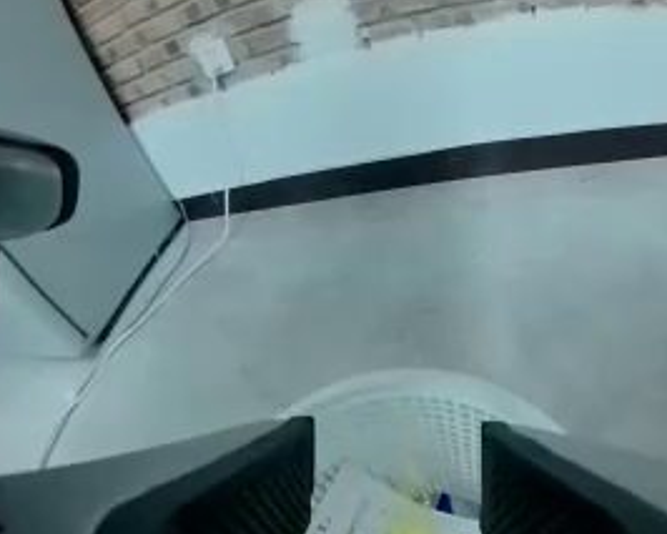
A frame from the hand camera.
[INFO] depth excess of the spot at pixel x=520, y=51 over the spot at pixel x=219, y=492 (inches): 23.6
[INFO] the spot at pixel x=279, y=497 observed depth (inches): 3.9
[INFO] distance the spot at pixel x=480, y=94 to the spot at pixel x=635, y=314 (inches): 22.3
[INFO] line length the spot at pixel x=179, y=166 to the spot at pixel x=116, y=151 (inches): 7.3
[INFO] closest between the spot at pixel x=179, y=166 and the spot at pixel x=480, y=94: spot at pixel x=480, y=94
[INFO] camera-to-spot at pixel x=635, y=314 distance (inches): 19.2
